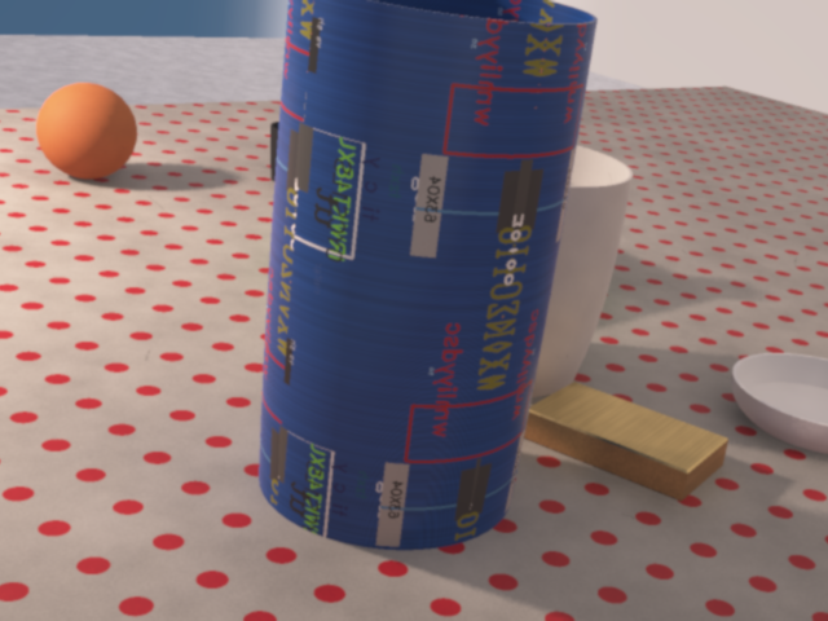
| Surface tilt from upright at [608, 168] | 0 deg |
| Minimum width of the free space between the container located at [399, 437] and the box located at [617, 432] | 1.0 inches |
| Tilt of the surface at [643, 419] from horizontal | 0 deg |
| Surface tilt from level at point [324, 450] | 88 deg |
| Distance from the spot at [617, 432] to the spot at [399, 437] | 4.8 inches |
